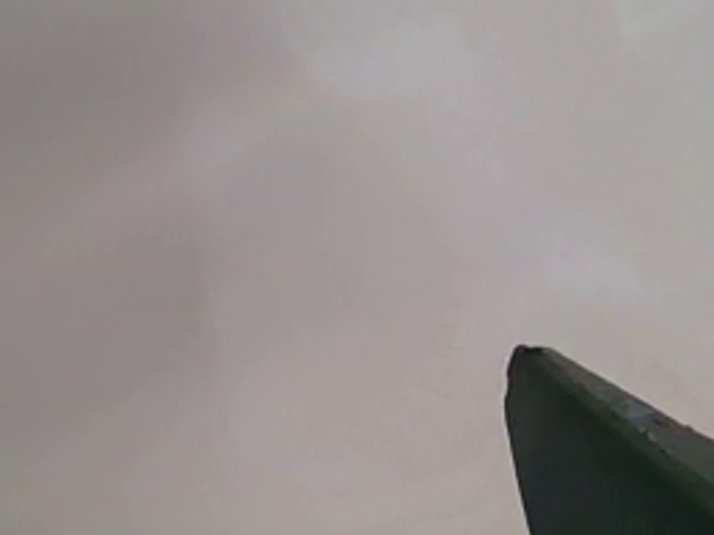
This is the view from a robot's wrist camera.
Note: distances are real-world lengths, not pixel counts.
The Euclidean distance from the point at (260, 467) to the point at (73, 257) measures 7.3 cm.
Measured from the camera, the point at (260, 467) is 27.0 cm away.
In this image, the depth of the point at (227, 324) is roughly 25.2 cm.
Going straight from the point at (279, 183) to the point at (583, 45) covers 7.1 cm.
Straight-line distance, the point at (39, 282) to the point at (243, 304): 4.7 cm.
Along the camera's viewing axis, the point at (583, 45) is 23.8 cm out.
